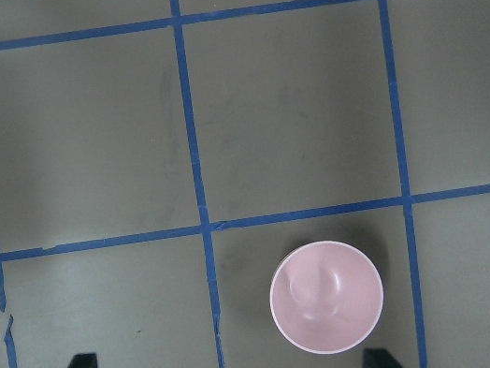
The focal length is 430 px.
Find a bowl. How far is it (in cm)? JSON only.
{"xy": [327, 287], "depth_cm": 50.5}
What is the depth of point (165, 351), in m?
0.510
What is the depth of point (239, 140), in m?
0.498
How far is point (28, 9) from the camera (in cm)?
48.5
